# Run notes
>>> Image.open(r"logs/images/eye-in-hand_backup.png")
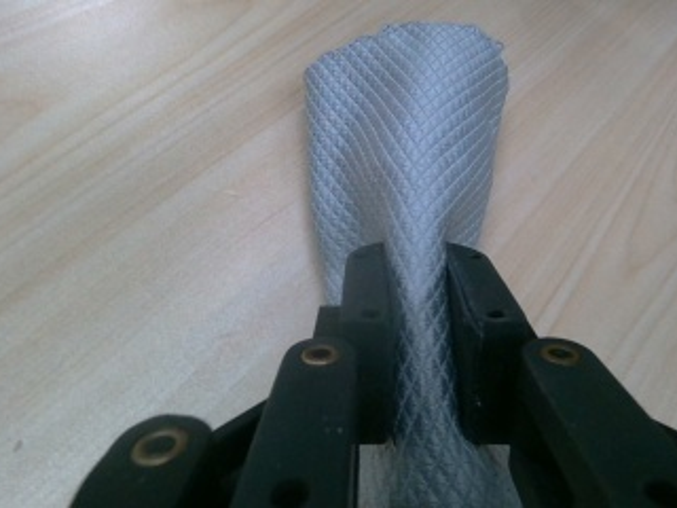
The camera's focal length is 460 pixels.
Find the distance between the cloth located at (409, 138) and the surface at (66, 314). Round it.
~4 in
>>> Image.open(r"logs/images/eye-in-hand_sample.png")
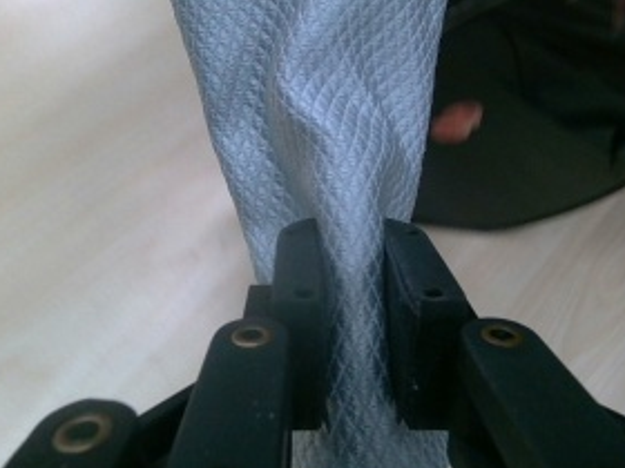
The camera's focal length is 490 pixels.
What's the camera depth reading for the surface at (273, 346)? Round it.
The camera is 3 in from the surface at (273, 346).
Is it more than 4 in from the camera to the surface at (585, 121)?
Yes.
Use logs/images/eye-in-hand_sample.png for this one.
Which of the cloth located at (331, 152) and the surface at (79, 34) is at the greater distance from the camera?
That's the surface at (79, 34).
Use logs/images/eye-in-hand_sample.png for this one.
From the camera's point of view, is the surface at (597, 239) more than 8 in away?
Yes.
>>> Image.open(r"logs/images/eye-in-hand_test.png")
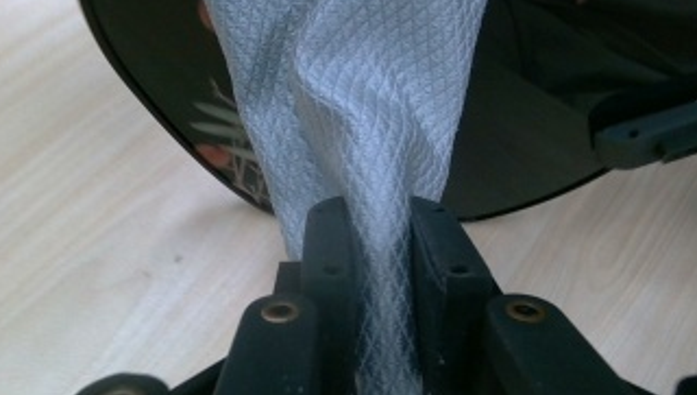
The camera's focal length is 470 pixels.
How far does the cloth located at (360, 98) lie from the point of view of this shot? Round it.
I'd say 4 in.
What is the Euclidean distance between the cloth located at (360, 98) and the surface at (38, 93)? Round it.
roughly 8 in
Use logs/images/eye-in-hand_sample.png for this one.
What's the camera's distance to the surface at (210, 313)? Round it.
The camera is 9 in from the surface at (210, 313).
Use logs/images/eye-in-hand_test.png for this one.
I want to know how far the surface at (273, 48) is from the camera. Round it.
Approximately 4 in.
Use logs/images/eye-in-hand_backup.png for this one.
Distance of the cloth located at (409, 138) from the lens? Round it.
Looks like 4 in.
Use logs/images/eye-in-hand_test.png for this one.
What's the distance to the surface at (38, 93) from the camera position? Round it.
9 in, roughly.
